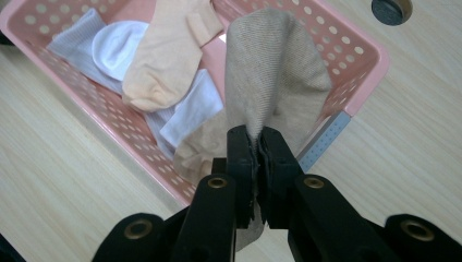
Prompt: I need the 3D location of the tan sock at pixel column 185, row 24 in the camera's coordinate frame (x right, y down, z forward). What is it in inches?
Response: (-2.1, -5.1, 11.3)

